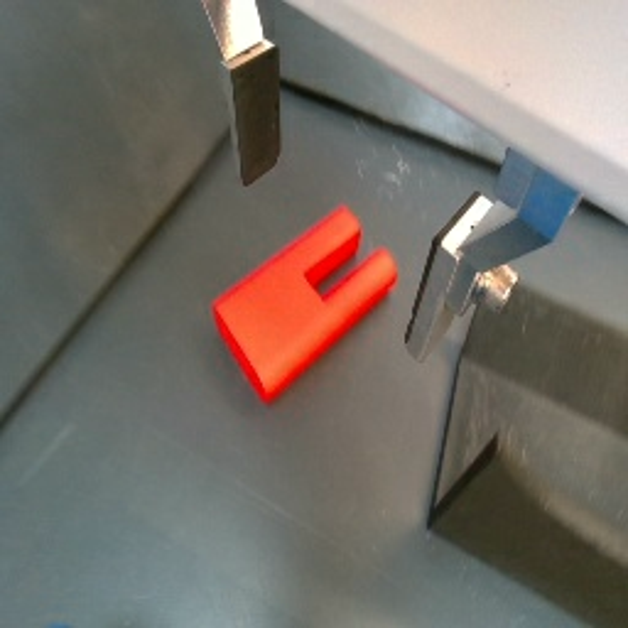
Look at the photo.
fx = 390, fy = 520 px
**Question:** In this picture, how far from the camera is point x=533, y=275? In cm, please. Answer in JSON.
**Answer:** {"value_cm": 26.2}

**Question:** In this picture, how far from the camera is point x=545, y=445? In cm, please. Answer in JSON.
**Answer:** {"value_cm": 19.9}

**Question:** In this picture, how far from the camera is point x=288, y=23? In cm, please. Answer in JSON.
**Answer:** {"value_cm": 33.6}

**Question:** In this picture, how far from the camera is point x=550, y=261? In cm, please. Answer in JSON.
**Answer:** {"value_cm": 26.9}

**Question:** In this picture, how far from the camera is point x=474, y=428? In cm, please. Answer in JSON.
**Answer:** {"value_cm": 20.2}

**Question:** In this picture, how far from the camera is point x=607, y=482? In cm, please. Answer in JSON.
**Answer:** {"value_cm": 19.2}

